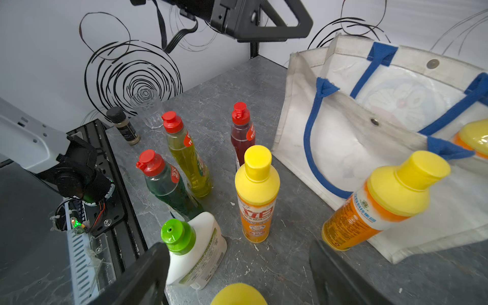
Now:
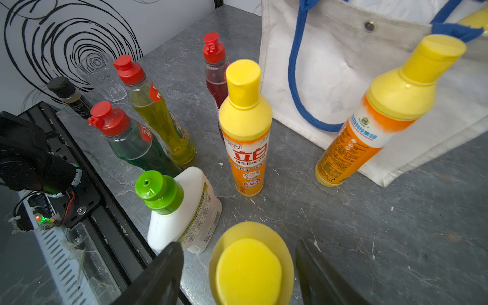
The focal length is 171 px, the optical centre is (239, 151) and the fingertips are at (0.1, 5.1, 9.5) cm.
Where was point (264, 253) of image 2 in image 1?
out of view
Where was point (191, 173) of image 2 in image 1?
[204, 219]
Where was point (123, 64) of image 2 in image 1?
[169, 119]
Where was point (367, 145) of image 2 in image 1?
[368, 224]
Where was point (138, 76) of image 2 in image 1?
[177, 128]
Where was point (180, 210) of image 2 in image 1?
[191, 252]
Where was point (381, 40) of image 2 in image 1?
[386, 134]
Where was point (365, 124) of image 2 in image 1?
[365, 206]
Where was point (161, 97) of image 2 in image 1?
[192, 143]
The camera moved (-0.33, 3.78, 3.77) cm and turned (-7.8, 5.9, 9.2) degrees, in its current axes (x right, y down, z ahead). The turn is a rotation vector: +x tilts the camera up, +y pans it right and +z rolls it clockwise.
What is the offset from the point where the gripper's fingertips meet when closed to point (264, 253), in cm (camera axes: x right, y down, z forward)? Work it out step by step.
Match in image 1: out of view, so can't triangulate
Depth ~ 8.2 cm
Right of the camera ~ 1.2 cm
Down from the camera ~ 4.5 cm
From the fingertips = (right, down, depth) - fingertips = (1.2, 4.5, 8.2) - (0.1, 5.1, 9.5) = (1.1, -0.6, -1.3) cm
Between the fingers? maybe
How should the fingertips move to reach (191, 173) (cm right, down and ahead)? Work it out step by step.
Match in image 1: (204, 219)
Lens distortion: small, but non-square pixels can throw off triangulation
Depth ~ 19.4 cm
Right of the camera ~ -5.4 cm
Down from the camera ~ 2.3 cm
From the fingertips = (right, down, depth) - fingertips = (-5.4, 2.3, 19.4) - (0.1, 5.1, 9.5) = (-5.5, -2.8, 9.9) cm
Between the fingers? no
